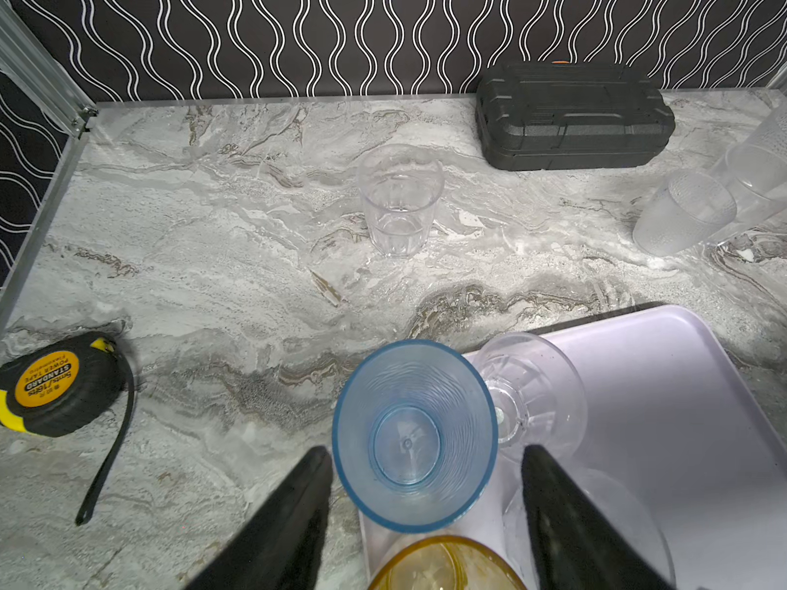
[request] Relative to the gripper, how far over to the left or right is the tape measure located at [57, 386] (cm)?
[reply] Left 28.3 cm.
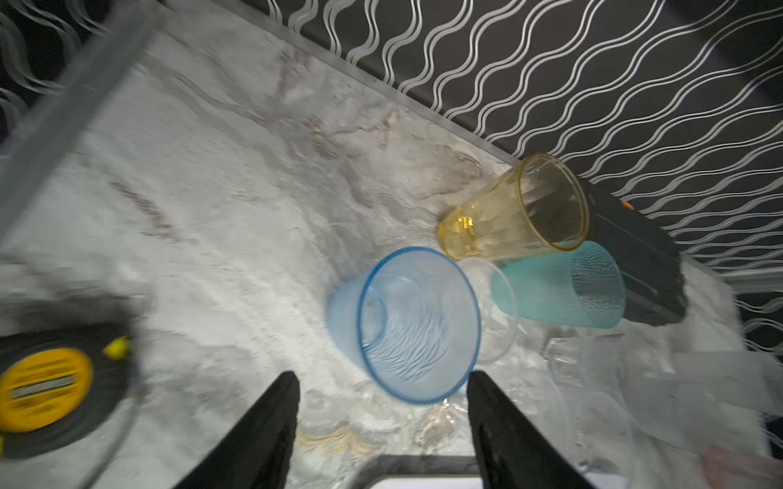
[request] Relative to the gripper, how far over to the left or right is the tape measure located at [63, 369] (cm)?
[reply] Left 20.3 cm.
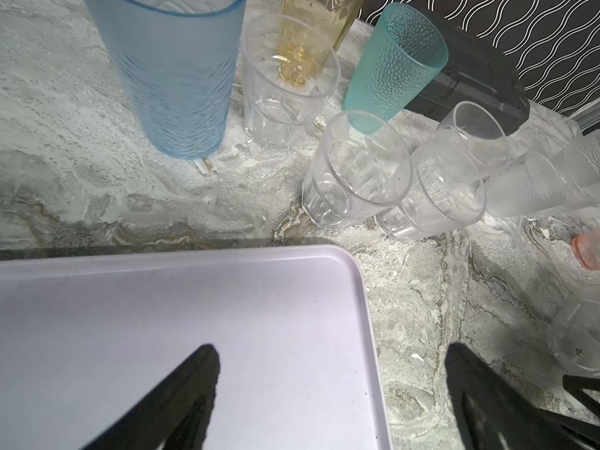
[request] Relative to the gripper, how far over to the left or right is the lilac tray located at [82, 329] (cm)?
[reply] Left 16.7 cm.
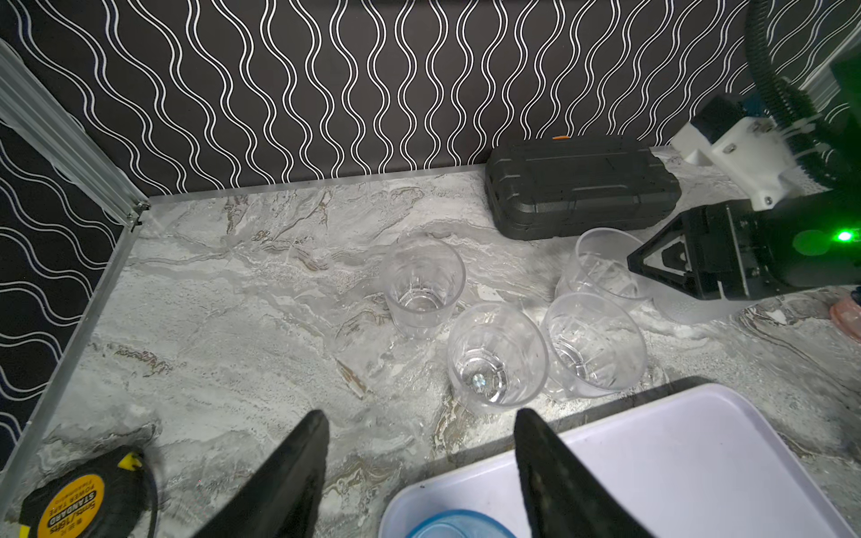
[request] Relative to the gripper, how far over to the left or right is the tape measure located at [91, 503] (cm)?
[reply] Left 25.2 cm.
